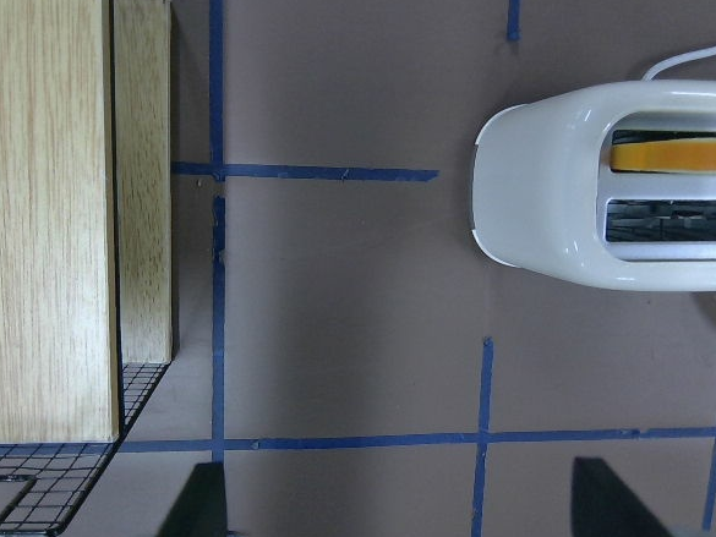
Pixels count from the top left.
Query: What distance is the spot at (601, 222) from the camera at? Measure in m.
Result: 0.343 meters
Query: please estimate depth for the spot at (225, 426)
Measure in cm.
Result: 49.2 centimeters
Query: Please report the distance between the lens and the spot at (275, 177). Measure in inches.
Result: 18.4 inches
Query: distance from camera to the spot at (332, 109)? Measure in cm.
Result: 46.7 centimeters
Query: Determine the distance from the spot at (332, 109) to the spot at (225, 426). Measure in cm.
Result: 28.5 centimeters
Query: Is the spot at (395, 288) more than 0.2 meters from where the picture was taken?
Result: yes
